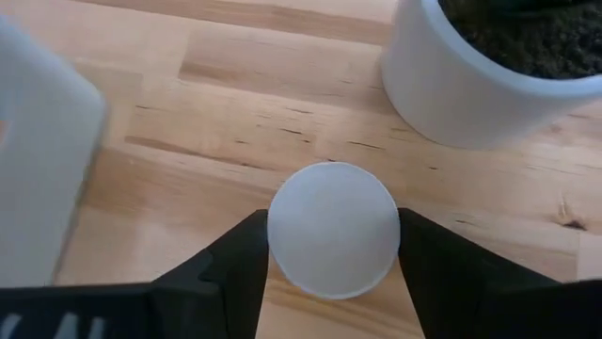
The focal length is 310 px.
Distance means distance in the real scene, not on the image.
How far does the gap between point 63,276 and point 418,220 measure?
20.0 cm

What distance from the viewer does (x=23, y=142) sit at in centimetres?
13.8

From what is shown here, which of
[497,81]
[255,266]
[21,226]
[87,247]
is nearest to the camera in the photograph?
[255,266]

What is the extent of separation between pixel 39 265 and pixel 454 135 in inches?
9.05

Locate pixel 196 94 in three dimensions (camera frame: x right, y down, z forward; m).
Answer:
(-0.070, -0.048, 0.191)

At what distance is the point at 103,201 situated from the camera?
0.182m

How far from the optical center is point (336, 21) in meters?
0.192

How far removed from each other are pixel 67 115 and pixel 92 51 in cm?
6.8

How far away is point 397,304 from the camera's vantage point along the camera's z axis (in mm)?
160

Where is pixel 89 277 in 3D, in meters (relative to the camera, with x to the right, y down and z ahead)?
(-0.126, 0.062, 0.174)

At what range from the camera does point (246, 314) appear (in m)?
0.078

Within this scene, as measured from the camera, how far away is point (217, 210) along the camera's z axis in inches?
6.93

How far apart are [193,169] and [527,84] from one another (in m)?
0.167

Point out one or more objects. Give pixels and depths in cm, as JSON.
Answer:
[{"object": "white plant pot", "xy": [470, 85], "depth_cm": 11.7}]

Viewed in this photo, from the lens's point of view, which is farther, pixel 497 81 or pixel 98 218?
pixel 98 218

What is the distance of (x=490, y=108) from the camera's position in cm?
12.4

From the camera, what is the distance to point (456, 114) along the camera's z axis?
5.48 inches

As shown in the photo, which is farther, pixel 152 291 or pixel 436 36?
pixel 436 36
